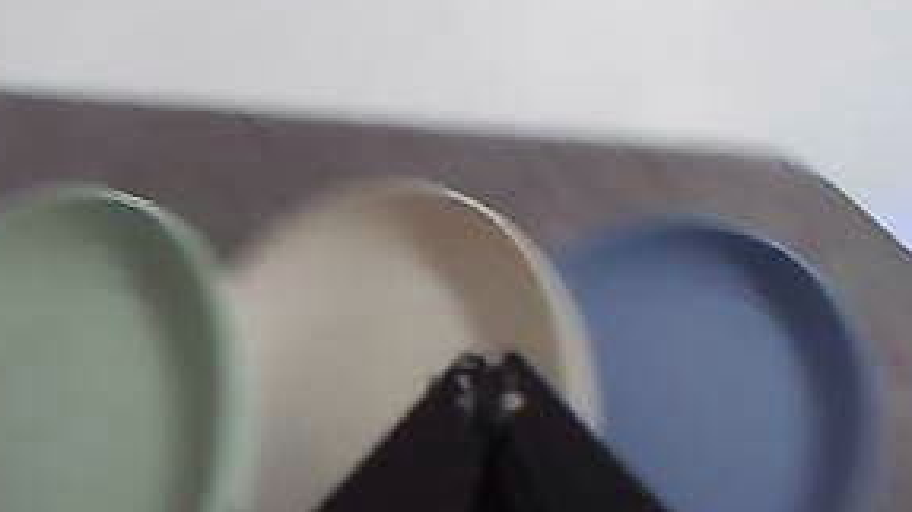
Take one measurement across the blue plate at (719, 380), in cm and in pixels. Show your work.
Actual size ≈ 16.2 cm
Opposite edges: (589, 237), (859, 507)
Apparent size = √((859 − 589)² + (507 − 237)²) = 382 px
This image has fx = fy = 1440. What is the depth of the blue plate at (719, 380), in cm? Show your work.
Depth = focal length × actual size / apparent size = 1440 × 16.2 / 382 = 61.1 cm
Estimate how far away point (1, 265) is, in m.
0.481
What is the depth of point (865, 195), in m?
1.297
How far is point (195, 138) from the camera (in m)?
0.864
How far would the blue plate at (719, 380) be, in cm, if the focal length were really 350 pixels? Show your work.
Depth = focal length × actual size / apparent size = 350 × 16.2 / 382 = 14.8 cm
